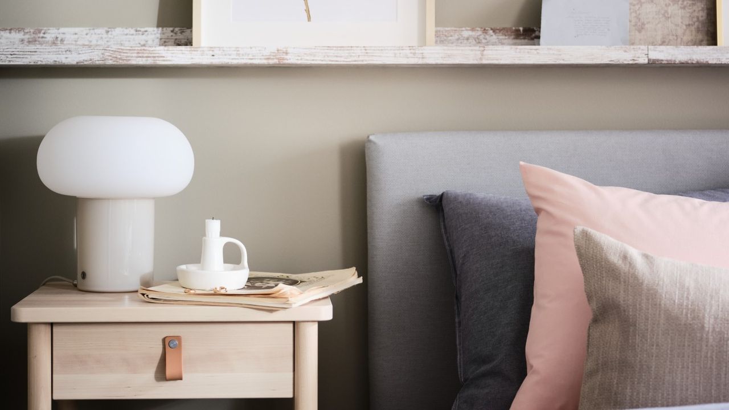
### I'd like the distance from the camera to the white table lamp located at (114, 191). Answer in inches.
It's roughly 49.2 in from the lens.

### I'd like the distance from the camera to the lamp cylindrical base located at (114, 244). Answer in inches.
It's roughly 50.6 in from the lens.

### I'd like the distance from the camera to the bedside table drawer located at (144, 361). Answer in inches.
It's roughly 47.4 in from the lens.

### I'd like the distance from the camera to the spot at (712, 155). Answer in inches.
It's roughly 56.5 in from the lens.

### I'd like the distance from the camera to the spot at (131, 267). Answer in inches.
It's roughly 51.0 in from the lens.

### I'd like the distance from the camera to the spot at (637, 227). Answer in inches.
It's roughly 43.4 in from the lens.

